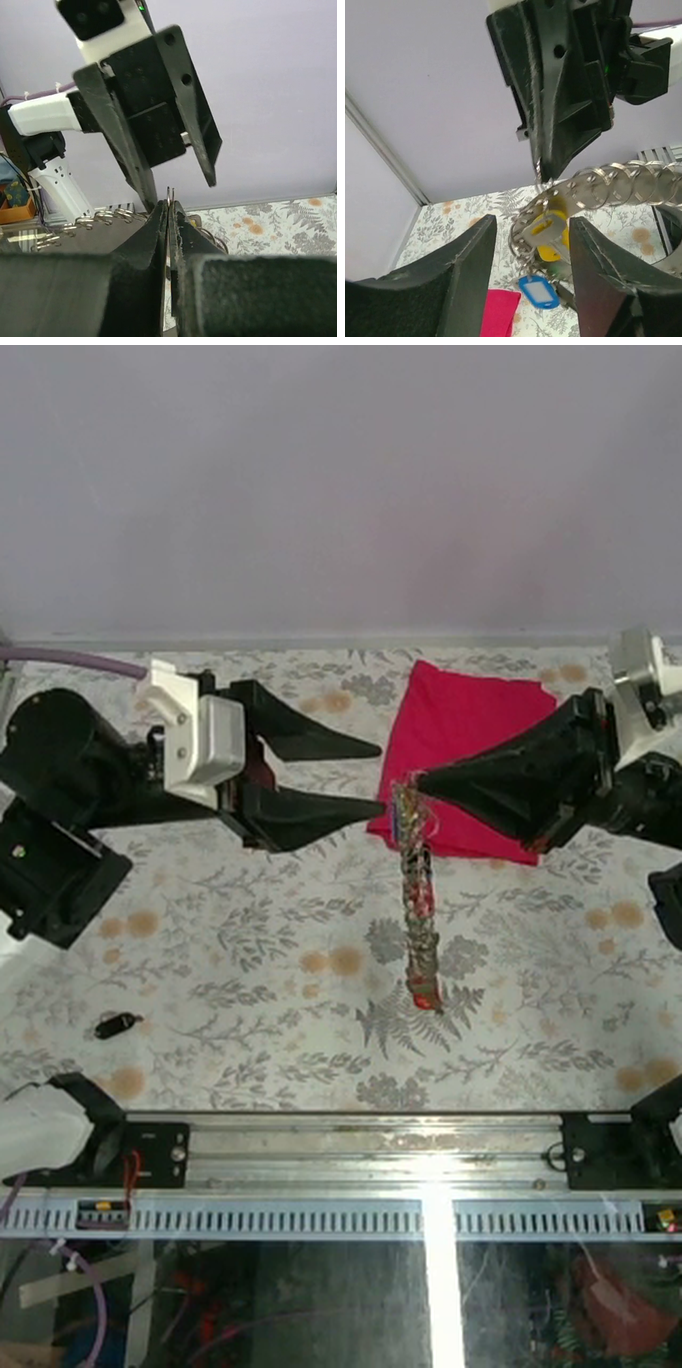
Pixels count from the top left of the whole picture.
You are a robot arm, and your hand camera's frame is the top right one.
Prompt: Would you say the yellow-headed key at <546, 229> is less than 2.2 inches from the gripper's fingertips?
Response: yes

